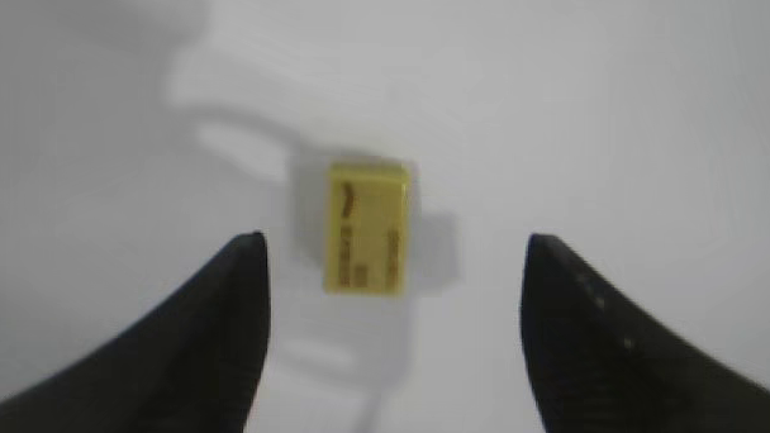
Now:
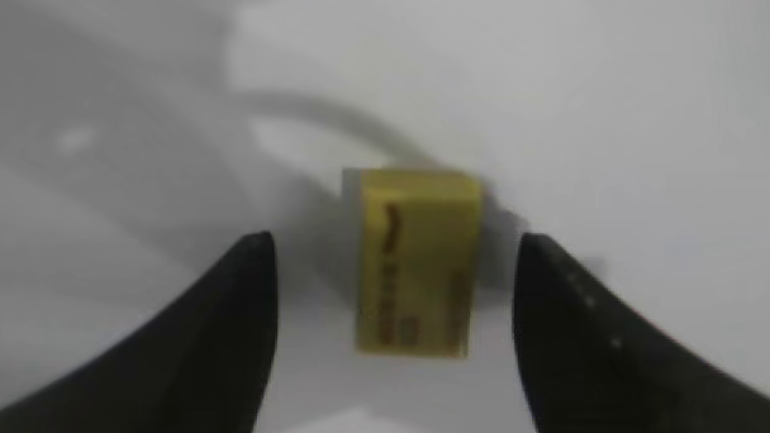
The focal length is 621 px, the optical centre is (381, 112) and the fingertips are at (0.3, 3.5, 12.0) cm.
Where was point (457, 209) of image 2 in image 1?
[393, 186]
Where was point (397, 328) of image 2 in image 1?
[352, 273]
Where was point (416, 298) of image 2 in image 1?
[365, 251]
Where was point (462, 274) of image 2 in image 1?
[398, 233]
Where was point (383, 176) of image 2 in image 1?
[341, 163]
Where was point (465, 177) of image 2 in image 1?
[402, 166]
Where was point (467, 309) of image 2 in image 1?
[402, 259]
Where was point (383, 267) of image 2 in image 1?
[342, 228]
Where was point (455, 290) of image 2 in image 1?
[392, 245]
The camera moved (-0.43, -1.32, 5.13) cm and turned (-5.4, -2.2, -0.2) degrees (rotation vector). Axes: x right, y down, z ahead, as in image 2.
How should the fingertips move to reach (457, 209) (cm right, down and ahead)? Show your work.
Same point in image 1: (393, 186)
Lens distortion: small
With the camera's turn undone = (393, 186) rotated by (5.4, 2.2, 0.2) degrees = (417, 127)
Shift in y = 127 - 209 = -82 px
Pixels from centre = 127 - 112 = 15 px
Depth = (focal length · move down - pixels from centre · move ahead) / shift = (621 · (-1.32) - 15 · 5.13) / (-82) = (-819.72 - 76.95) / (-82) = -896.67 / (-82) = 10.9 cm
Right of the camera = (x - centre x) · depth / focal length = (457 - 381) · 10.9 / 621 = 1.3 cm
Down from the camera = (y - centre y) · depth / focal length = (209 - 112) · 10.9 / 621 = 1.7 cm
Offset = (right, down, depth) - fingertips = (1.3, 1.7, 10.9) - (0.3, 3.5, 12.0) = (1.0, -1.8, -1.1) cm
Would closing now pinch that exact spot? no
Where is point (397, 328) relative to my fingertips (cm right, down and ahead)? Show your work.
Same point in image 1: (352, 273)
Lens distortion: small
With the camera's turn undone = (352, 273) rotated by (5.4, 2.2, 0.2) degrees = (376, 212)
Shift in y = 212 - 328 = -116 px
Pixels from centre = 212 - 112 = 100 px
Depth = (focal length · move down - pixels from centre · move ahead) / shift = (621 · (-1.32) - 100 · 5.13) / (-116) = (-819.72 - 513) / (-116) = -1332.72 / (-116) = 11.5 cm
Right of the camera = (x - centre x) · depth / focal length = (397 - 381) · 11.5 / 621 = 0.3 cm
Down from the camera = (y - centre y) · depth / focal length = (328 - 112) · 11.5 / 621 = 4.0 cm
Offset = (right, down, depth) - fingertips = (0.3, 4.0, 11.5) - (0.3, 3.5, 12.0) = (0.0, 0.5, -0.5) cm
Would closing now pinch that exact spot? yes
